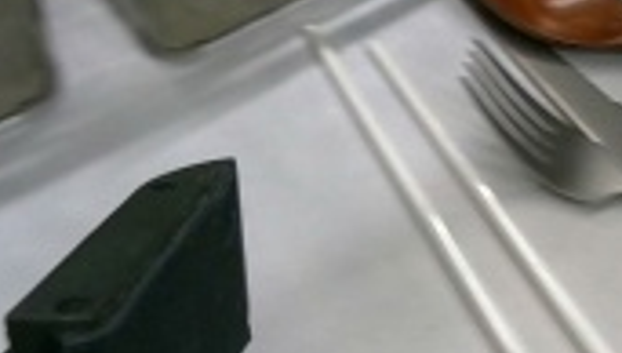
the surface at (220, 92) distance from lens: 0.238 m
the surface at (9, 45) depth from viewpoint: 0.205 m
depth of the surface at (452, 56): 0.254 m
